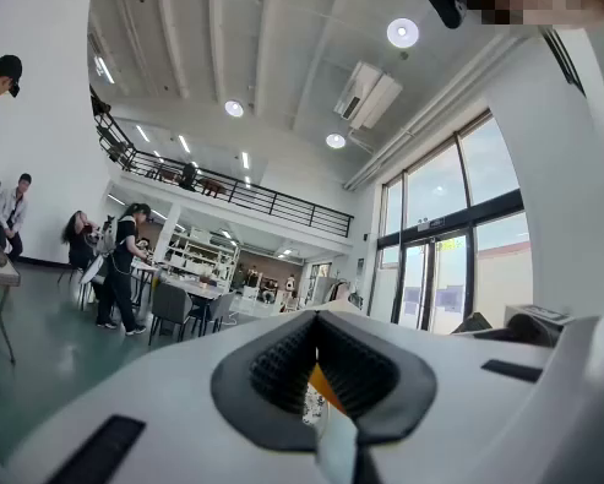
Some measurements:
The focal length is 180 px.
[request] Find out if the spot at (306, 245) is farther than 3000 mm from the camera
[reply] yes
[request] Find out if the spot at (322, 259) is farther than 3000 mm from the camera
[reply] yes
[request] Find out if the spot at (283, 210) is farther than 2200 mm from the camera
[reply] yes
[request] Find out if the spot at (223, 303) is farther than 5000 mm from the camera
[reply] no
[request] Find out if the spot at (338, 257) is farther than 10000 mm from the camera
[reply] no
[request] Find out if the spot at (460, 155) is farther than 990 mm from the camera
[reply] yes
